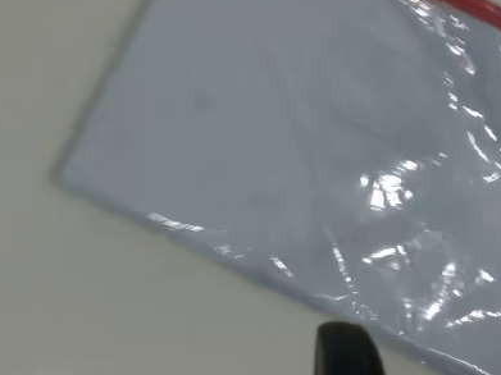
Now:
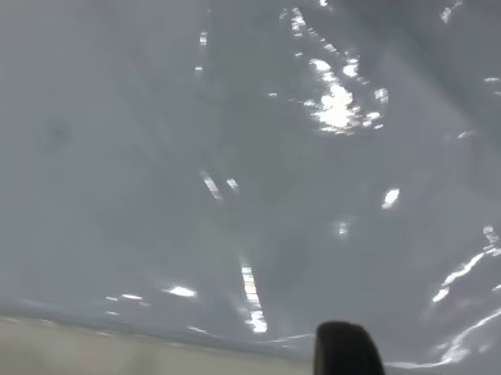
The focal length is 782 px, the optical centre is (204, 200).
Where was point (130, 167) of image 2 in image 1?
[251, 143]
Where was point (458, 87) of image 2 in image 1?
out of view
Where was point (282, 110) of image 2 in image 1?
[375, 131]
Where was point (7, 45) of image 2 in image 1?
[183, 36]
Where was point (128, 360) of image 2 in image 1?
[218, 283]
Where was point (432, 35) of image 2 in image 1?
out of view
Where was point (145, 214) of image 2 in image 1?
[254, 180]
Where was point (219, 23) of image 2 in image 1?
[341, 57]
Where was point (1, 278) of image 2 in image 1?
[141, 198]
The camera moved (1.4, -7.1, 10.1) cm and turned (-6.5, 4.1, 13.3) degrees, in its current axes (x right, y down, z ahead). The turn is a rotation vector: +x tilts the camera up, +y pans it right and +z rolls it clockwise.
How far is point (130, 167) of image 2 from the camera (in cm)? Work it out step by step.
In image 1: (251, 143)
Lens distortion: small
Corrected for the turn = (251, 143) rotated by (6.5, -4.1, -13.3) degrees = (171, 51)
Disparity in y = 51 − 167 = -116 px
Pixels from centre = 51 − 200 = -149 px
Depth = (focal length × move down − pixels from centre × move ahead) ÷ disparity = (782 × (-7.1) − (-149) × 10.1) ÷ (-116) = (-5552.2 − (-1504.9)) ÷ (-116) = -4047.3 ÷ (-116) = 34.9 cm
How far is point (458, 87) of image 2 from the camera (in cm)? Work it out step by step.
In image 1: out of view, so can't triangulate
Depth by eye ≈ 38.6 cm
